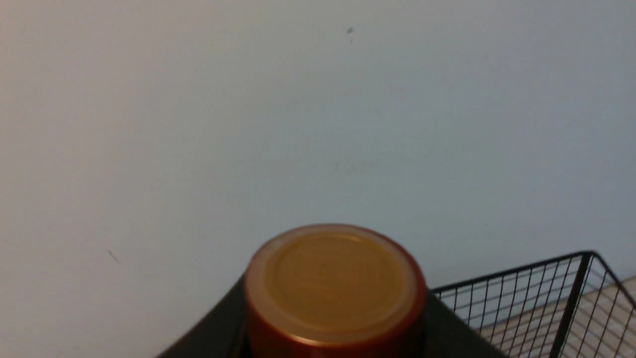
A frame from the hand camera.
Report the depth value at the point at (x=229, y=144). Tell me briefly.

Roughly 35.1 centimeters.

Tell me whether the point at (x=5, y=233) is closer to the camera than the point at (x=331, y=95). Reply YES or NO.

YES

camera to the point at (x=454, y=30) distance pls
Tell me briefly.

40.2 centimeters, roughly.

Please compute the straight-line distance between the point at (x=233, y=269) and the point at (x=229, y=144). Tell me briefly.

About 11.9 centimeters apart.

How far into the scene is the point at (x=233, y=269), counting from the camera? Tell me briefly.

Close to 40.3 centimeters.

